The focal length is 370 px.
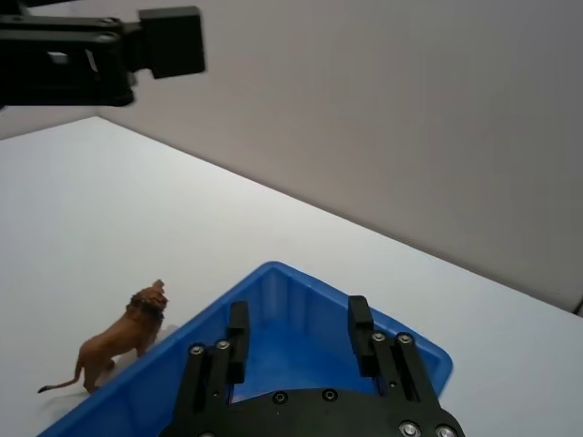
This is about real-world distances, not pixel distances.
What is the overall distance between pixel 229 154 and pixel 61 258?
1.009ft

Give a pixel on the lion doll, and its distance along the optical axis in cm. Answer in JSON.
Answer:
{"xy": [121, 346], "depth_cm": 30.7}

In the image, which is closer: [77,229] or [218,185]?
[77,229]

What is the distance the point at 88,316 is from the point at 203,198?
240 millimetres

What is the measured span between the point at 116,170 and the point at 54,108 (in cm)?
30.6

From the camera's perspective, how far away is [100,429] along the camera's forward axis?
242mm

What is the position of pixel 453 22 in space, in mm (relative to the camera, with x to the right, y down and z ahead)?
(160, -194, 364)

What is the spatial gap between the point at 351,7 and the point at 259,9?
13.6 centimetres

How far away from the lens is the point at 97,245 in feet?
1.568

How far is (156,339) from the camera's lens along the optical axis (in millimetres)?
368

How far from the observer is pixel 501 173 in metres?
0.399

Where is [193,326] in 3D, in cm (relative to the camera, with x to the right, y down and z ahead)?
(-7.6, 8.5, 28.8)

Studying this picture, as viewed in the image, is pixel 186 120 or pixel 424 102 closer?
pixel 424 102

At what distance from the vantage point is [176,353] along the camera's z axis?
28.0cm

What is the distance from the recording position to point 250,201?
1.868 ft

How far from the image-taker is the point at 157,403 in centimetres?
28.1

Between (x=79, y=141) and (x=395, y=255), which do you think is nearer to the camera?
(x=395, y=255)

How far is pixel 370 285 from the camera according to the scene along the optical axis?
0.433 m

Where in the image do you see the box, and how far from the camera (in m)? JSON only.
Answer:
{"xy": [299, 277], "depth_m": 0.337}
